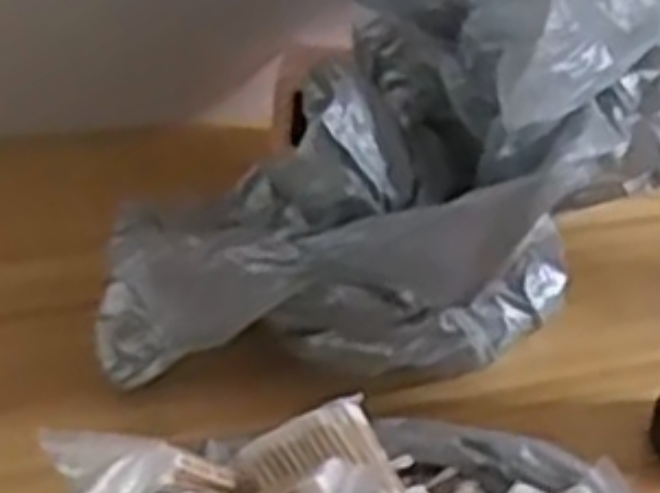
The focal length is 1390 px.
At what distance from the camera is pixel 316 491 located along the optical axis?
1.751ft

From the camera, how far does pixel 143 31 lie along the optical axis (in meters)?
0.934

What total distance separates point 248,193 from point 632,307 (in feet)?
0.948

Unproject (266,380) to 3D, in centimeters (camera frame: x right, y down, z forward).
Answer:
(-3.5, 7.3, 76.6)

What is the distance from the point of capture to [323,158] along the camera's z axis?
0.713m

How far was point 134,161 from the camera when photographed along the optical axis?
0.909 meters

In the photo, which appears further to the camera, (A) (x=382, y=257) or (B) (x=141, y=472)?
(A) (x=382, y=257)

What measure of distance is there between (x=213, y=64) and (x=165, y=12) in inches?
1.94

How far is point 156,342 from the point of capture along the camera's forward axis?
710mm

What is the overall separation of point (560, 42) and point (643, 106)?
15.6cm

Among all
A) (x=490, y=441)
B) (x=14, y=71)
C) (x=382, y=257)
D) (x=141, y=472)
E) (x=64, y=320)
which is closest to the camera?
(x=141, y=472)

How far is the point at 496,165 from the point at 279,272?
0.136 meters

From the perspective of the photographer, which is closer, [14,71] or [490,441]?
[490,441]

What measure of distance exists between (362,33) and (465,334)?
21.4 centimetres

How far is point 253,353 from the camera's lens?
0.766 metres

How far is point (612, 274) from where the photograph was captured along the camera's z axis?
3.084ft

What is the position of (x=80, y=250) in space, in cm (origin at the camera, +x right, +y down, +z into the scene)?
(-14.9, 0.3, 84.0)

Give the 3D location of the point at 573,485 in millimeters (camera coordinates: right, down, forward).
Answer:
(106, 104, 601)

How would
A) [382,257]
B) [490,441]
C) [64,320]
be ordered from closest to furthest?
[490,441] → [382,257] → [64,320]

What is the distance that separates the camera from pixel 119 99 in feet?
3.121

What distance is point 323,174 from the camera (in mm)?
719

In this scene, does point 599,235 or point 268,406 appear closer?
point 268,406

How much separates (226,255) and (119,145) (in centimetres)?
23.4
